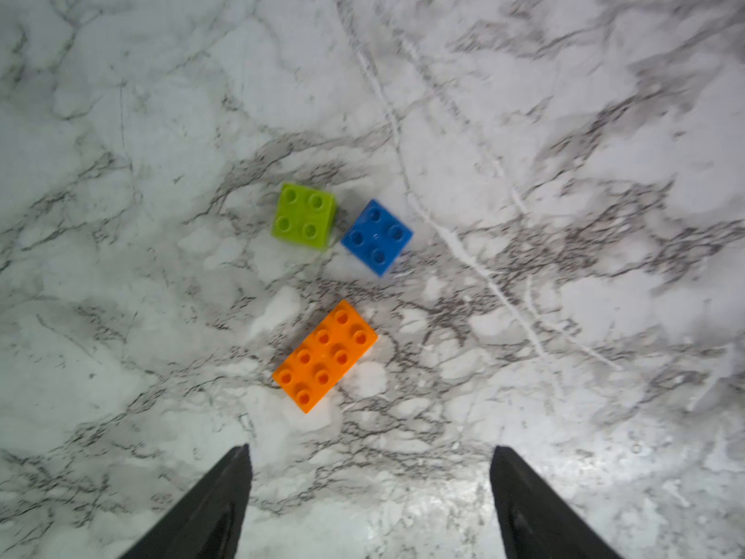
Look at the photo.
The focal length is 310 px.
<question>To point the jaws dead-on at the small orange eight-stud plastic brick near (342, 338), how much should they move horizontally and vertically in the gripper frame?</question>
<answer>1.4cm to the left, then 2.5cm down</answer>
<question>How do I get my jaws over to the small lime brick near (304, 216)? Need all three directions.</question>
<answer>3.6cm to the left, then 3.9cm up, then 11.9cm forward</answer>
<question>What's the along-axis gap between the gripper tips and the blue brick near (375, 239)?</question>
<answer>about 11.2cm</answer>
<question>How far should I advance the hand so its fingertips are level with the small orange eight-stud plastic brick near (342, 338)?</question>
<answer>about 9.3cm</answer>
